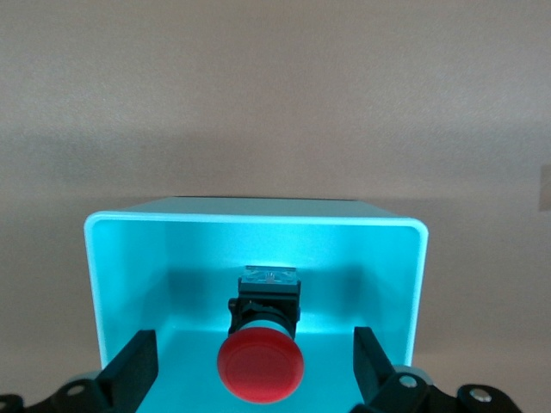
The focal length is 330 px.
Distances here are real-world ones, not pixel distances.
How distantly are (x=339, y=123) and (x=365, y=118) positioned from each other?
1.5cm

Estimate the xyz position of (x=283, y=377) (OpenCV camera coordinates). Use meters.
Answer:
(0.002, 0.071, 0.141)

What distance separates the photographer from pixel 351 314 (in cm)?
22.2

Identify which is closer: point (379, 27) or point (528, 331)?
point (379, 27)

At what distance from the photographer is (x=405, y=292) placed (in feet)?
0.50

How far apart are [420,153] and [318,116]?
2.58 inches

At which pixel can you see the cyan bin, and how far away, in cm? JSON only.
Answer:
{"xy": [258, 217], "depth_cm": 13.7}

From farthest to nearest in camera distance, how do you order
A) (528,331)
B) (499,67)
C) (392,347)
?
(528,331) > (499,67) > (392,347)

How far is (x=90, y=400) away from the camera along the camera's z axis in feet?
0.32

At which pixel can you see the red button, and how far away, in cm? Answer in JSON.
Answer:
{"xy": [260, 365], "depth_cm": 14.0}

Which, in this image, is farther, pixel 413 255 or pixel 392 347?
pixel 392 347

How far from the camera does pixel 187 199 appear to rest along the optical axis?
0.20 metres

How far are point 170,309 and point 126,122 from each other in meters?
0.12

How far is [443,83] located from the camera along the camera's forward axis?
0.622 feet

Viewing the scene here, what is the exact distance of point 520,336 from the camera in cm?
22.6

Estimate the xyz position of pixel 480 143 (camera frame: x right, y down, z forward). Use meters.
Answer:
(0.121, -0.040, 0.197)

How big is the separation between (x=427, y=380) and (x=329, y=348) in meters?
0.11

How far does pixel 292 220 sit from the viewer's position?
0.14m

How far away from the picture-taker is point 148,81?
0.19 metres
